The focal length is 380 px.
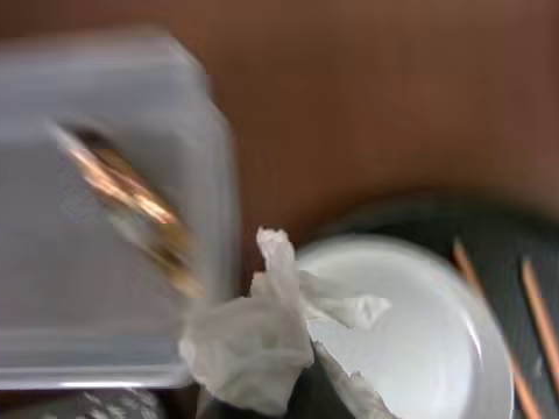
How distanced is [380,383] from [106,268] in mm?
230

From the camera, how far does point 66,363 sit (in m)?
0.299

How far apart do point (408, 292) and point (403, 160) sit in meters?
0.101

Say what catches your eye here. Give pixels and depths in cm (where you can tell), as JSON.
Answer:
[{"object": "grey-white plate", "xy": [419, 338], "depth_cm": 26.9}, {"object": "clear box", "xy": [49, 233]}, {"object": "crumpled white napkin", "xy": [256, 338]}, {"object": "gold wrapper strip", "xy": [129, 210], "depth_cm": 28.5}]

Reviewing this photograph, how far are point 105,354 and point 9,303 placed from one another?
97 millimetres

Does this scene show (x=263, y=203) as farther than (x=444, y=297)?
Yes

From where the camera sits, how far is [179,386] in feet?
0.938

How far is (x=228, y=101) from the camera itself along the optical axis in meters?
0.315

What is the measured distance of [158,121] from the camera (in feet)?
1.022

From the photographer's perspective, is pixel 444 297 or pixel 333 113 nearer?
pixel 444 297

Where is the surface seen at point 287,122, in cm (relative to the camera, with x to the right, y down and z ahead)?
(0.6, -7.0, 30.7)

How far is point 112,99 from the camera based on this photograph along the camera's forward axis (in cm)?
29.0

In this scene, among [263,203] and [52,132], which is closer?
[263,203]

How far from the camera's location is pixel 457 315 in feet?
0.863

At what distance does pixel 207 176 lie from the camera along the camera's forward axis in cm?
30.2

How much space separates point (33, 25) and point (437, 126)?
368mm

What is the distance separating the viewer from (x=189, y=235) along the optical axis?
0.289 metres

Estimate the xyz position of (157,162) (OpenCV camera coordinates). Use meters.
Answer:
(-0.099, -0.038, 0.308)
